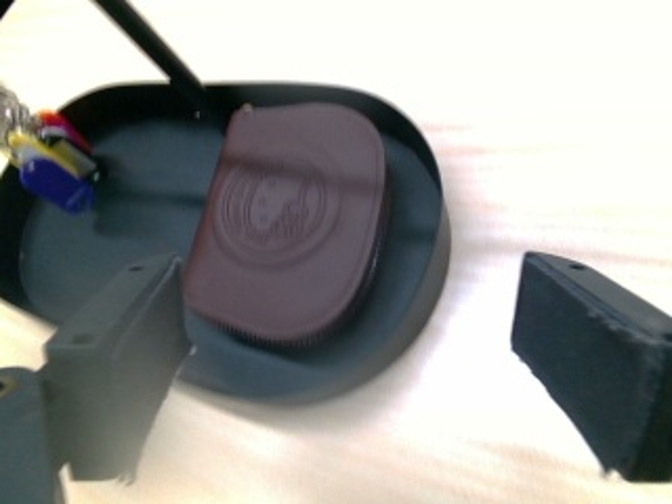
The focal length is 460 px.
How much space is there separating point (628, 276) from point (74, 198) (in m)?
0.286

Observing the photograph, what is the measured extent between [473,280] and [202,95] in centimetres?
16.9

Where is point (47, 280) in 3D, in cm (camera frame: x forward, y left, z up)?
(28.0, 18.5, -1.8)

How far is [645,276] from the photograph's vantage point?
0.172 m

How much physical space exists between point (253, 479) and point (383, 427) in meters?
0.059

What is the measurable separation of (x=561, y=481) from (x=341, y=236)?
11.6 cm

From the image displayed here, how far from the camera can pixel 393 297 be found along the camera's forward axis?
0.197 m

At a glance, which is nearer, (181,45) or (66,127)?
(66,127)

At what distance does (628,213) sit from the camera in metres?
0.183

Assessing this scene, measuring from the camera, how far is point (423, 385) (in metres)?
0.182

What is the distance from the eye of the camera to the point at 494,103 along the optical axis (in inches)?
8.71

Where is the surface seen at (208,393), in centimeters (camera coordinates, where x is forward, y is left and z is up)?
(21.0, 5.9, -6.6)

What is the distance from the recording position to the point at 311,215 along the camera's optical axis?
196 mm

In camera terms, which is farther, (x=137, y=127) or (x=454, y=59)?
(x=137, y=127)

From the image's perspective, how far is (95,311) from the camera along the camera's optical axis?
74 mm

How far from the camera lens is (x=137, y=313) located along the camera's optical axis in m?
0.075

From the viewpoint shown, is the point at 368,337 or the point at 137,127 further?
the point at 137,127
